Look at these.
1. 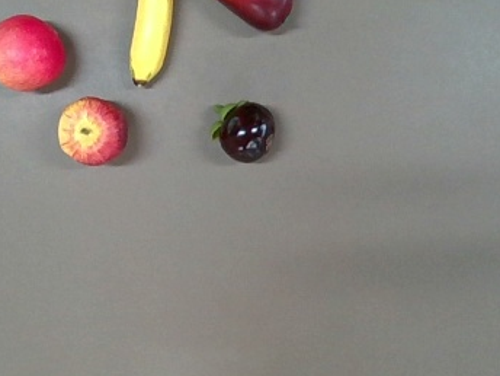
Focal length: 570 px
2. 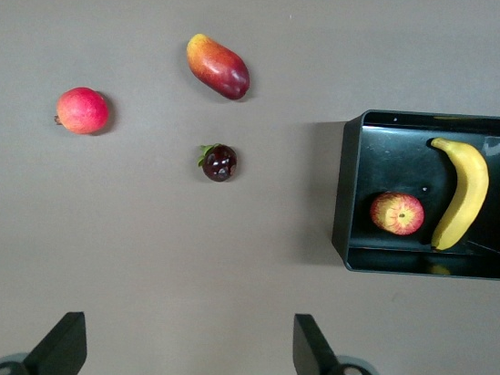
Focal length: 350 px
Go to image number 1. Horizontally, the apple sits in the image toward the left.
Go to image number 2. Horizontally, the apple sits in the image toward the right.
